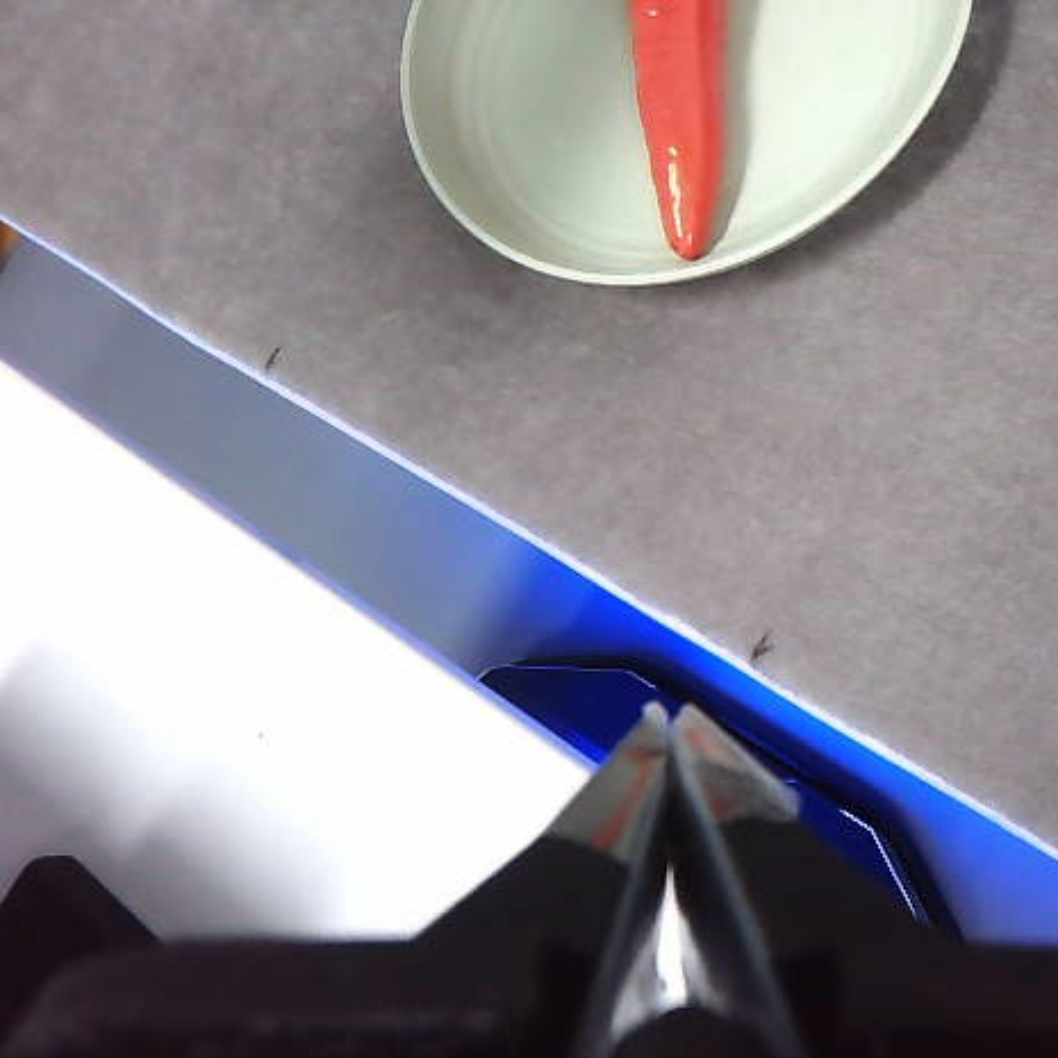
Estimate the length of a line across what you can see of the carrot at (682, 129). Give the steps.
True span: about 2.6 cm
Endpoints: (645, 129), (722, 129)
Span in the image = 722 - 645 = 77 px
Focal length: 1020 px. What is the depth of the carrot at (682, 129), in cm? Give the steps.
Depth = focal length * true span / span in the image = 1020 * 2.6 / 77 = 34.4 cm
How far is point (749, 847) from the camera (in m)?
0.095
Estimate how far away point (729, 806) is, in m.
0.103
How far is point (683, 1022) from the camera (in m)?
0.071
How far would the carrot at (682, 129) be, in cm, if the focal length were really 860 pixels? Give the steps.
Depth = focal length * true span / span in the image = 860 * 2.6 / 77 = 29.0 cm
